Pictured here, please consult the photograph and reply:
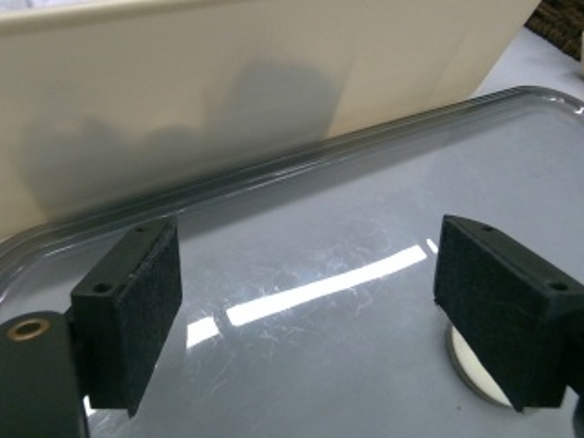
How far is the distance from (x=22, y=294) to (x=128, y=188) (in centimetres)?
4.8

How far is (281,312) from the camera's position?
0.131 metres

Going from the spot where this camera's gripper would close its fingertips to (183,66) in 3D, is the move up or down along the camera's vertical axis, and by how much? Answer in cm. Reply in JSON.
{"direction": "up", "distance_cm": 5.0}

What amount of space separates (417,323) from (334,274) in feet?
0.105

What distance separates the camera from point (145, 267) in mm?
74

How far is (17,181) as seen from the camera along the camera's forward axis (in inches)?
4.40

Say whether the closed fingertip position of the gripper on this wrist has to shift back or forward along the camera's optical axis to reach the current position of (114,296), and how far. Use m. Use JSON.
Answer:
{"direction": "back", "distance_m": 0.050}

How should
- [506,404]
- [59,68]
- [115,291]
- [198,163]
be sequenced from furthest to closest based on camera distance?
[198,163] → [506,404] → [59,68] → [115,291]

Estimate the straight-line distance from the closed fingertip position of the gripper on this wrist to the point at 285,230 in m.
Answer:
0.038

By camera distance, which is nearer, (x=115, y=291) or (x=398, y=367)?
(x=115, y=291)

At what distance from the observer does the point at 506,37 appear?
0.610 feet

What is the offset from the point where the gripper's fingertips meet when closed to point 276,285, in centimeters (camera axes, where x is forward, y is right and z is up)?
(2.3, -0.8, -1.6)

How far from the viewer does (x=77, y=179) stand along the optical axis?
4.84 inches

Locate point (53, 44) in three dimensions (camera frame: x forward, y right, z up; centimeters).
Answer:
(8.7, -5.5, 4.0)

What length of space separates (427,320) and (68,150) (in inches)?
5.01

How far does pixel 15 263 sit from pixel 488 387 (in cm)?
15.5

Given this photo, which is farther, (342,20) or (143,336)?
(342,20)

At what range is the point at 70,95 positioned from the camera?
0.326ft

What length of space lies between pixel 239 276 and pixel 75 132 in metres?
0.068

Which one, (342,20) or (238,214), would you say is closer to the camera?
(342,20)

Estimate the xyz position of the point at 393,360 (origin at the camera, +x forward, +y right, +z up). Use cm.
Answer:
(12.8, 3.2, -4.5)

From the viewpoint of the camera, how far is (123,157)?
12.5 centimetres

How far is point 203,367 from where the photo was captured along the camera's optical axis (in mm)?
117

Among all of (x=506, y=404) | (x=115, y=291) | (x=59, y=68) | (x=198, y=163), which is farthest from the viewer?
(x=198, y=163)

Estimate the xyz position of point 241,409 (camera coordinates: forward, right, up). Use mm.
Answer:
(112, -14, -55)

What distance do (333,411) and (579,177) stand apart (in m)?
0.166

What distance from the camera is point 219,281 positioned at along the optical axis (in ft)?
0.440
